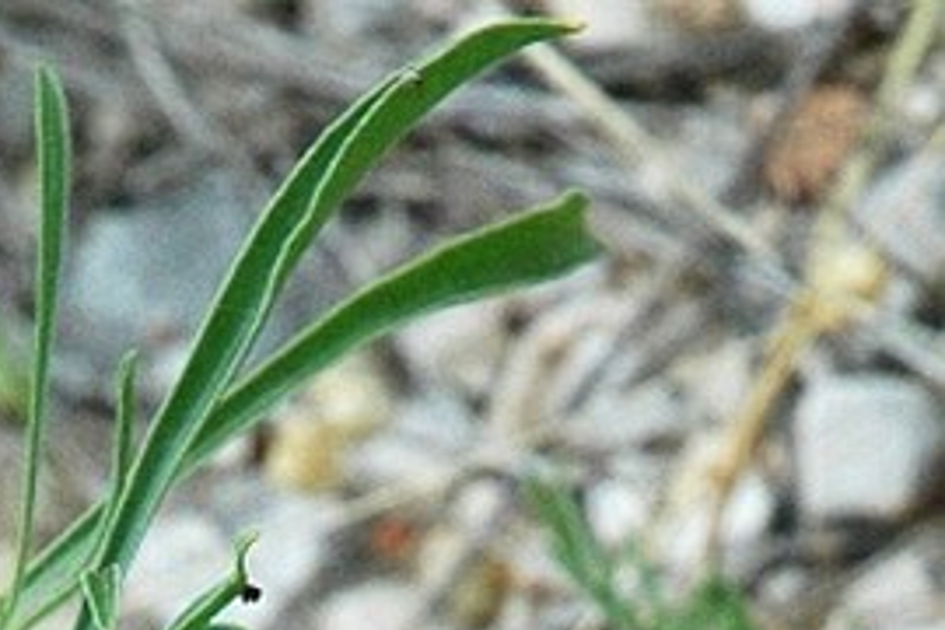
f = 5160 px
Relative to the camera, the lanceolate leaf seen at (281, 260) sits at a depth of 0.400 meters.
